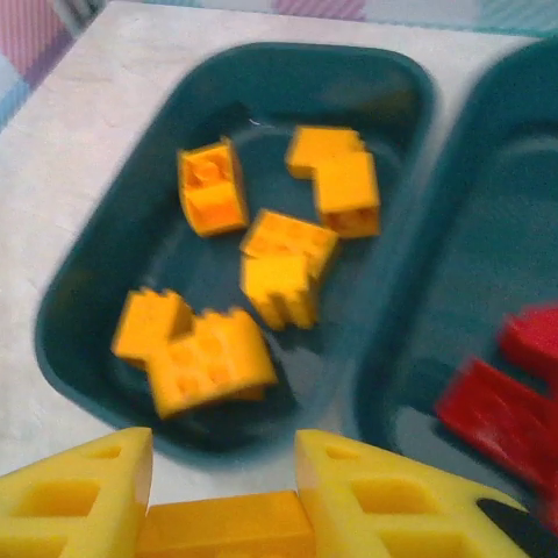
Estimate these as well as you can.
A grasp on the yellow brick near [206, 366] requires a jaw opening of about 61 millimeters.
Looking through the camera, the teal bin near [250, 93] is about 313 millimeters away.
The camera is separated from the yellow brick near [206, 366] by 222 millimeters.
